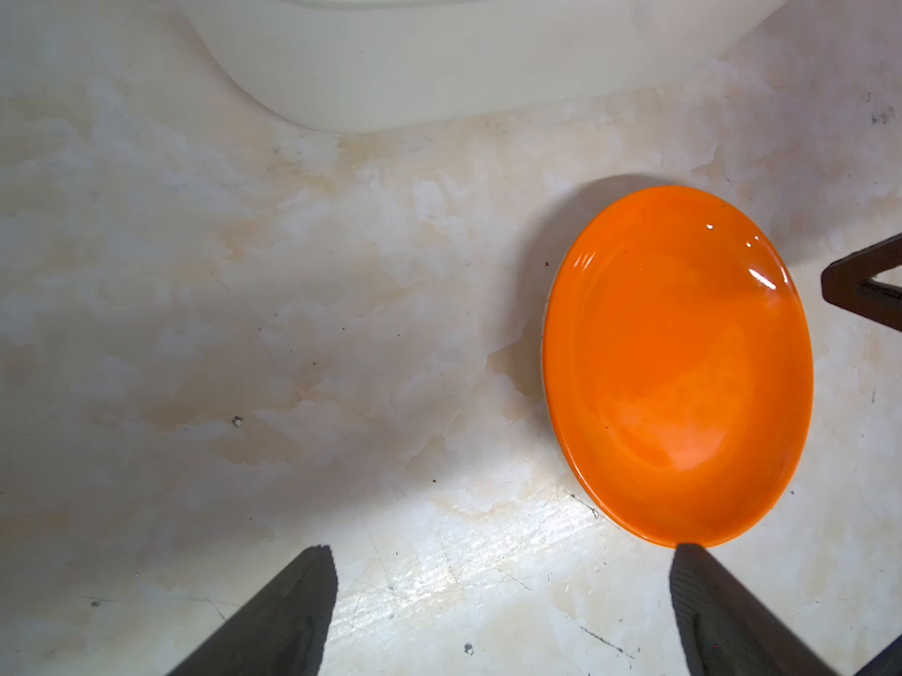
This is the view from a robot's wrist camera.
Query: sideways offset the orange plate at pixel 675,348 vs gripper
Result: From here, 9.1 centimeters right.
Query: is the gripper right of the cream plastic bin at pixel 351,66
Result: Yes
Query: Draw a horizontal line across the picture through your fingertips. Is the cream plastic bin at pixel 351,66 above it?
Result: Yes.
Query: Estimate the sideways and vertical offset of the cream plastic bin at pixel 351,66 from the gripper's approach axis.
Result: Shift 4.1 centimeters left and 10.3 centimeters up.
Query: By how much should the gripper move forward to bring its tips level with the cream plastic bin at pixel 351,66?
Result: Close to 7.8 centimeters.
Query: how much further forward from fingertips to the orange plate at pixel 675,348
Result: Approx. 11.8 centimeters.
